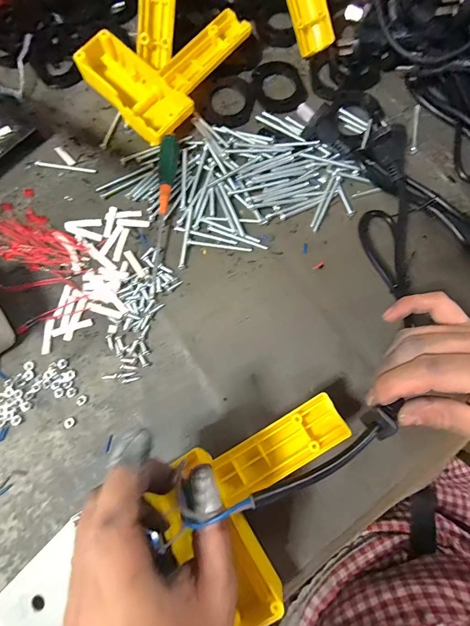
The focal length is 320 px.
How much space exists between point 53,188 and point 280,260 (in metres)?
0.222

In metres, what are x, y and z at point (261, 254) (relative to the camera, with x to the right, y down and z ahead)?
(0.024, -0.052, 0.288)

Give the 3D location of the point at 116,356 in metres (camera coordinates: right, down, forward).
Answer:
(-0.097, 0.035, 0.265)

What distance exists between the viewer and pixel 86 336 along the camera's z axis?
0.889 ft

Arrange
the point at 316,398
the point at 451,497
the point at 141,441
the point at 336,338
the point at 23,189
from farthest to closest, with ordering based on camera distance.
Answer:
1. the point at 451,497
2. the point at 23,189
3. the point at 336,338
4. the point at 316,398
5. the point at 141,441

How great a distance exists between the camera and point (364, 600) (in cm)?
23.9

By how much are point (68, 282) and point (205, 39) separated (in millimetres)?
264

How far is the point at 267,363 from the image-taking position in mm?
267

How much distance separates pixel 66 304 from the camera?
0.905 feet

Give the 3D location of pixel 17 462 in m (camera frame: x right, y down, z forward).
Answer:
(-0.169, 0.116, 0.250)

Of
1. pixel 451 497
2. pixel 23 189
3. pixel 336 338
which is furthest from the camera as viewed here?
pixel 451 497

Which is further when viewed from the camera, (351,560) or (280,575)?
(351,560)

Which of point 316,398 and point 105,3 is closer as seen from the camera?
point 316,398

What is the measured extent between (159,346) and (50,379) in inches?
3.59

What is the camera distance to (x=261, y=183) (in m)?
0.296

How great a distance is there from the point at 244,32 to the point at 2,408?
0.399 m

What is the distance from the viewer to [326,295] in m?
0.279

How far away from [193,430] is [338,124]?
1.042ft

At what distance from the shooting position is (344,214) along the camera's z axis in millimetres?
295

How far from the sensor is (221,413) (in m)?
0.259

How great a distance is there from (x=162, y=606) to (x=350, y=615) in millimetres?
189

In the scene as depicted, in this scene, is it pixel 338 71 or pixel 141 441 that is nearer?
pixel 141 441

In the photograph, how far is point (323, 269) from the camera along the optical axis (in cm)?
28.4
